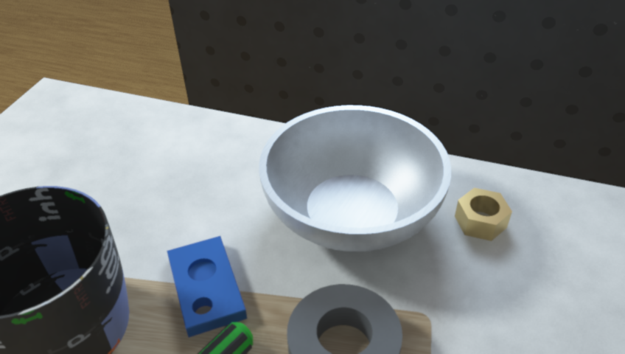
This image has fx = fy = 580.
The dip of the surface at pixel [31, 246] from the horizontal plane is 85°.
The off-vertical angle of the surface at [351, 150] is 45°.
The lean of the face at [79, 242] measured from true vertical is 5°.
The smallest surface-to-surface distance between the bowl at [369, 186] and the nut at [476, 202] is 18 millimeters.
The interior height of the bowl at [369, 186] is 42 millimeters.
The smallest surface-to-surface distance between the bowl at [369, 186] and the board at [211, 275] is 41 millimeters.
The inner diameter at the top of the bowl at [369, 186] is 119 millimeters.
